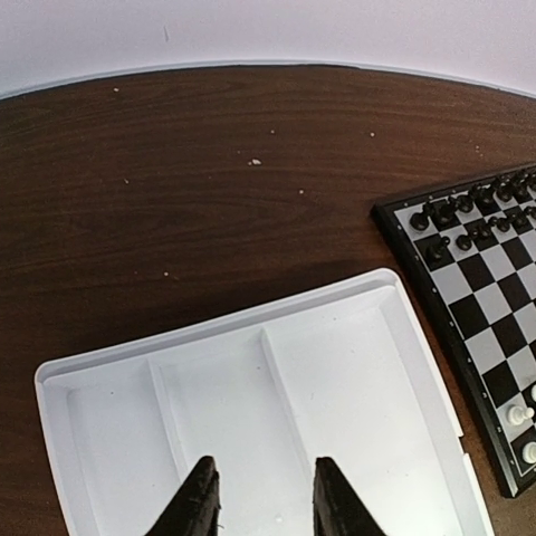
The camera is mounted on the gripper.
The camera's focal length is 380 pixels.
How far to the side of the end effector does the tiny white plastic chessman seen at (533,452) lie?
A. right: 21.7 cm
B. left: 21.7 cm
A.
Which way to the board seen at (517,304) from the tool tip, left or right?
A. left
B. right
B.
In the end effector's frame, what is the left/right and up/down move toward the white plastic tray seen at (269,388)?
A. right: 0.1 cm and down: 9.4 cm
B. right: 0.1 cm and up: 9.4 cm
A.
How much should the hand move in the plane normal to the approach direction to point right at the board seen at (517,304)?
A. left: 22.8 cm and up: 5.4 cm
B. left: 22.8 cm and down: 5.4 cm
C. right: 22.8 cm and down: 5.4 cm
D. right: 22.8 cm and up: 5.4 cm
C.
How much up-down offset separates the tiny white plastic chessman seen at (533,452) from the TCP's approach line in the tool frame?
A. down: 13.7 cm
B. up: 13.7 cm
A.
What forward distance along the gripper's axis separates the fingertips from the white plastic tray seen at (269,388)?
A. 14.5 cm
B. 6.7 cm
A.
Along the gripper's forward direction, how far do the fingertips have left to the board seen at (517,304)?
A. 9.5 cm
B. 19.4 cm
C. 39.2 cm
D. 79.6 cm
B.
